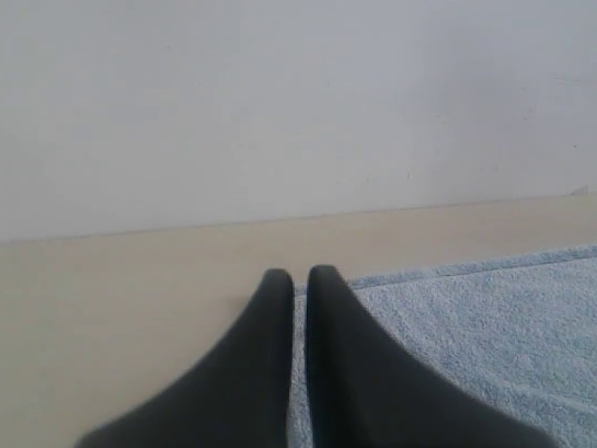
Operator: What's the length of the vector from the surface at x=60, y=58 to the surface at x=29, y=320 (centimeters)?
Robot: 29.5 cm
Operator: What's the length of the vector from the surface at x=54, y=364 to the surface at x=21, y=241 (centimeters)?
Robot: 29.9 cm
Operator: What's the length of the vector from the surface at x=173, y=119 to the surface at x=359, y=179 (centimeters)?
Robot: 24.7 cm
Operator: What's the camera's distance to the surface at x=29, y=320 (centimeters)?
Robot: 55.2 cm from the camera.
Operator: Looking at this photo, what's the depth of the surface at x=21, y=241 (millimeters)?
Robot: That's 724 mm.
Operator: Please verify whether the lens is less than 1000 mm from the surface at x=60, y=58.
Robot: Yes.
